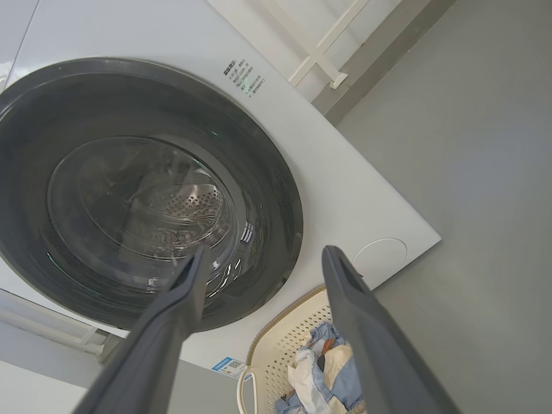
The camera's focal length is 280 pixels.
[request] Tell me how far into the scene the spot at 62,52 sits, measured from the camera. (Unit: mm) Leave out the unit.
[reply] 291
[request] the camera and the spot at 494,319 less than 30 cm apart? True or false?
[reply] False
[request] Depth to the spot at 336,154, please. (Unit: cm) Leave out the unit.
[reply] 40.2
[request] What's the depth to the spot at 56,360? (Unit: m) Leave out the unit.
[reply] 1.244
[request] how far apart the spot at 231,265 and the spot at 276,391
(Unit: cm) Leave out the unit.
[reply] 27.1
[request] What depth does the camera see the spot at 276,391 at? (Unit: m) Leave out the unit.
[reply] 0.532
